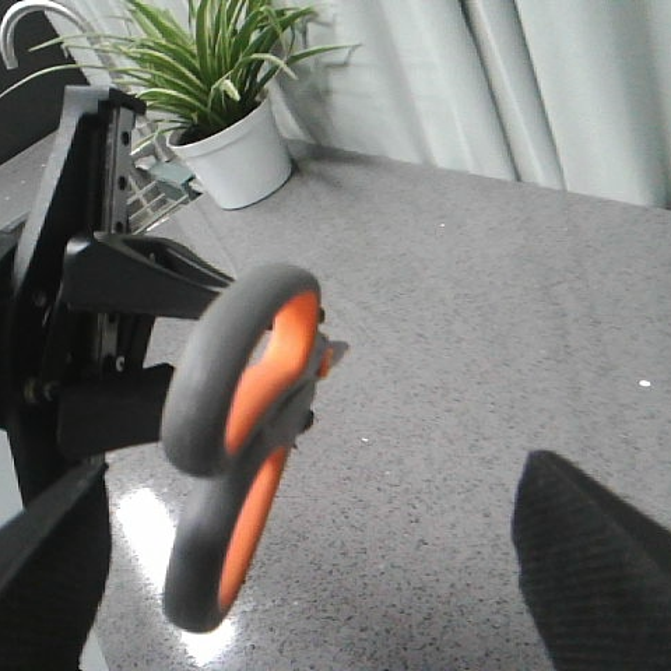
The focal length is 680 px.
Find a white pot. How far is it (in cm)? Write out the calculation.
Pixel: (241, 164)
Opposite edges: (196, 175), (282, 142)
Span in the image = sqrt((282 - 196)^2 + (175 - 142)^2) = 92 px
Physical span ≈ 14.8 cm
Distance = focal length * physical span / span in the image = 680 * 14.8 / 92 = 109.4 cm
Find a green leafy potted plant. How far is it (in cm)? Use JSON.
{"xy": [203, 73], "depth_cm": 102.7}
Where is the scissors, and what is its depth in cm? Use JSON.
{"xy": [221, 418], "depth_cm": 10.8}
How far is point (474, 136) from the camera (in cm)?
82.0
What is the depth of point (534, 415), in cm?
53.3
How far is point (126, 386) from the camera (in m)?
0.213
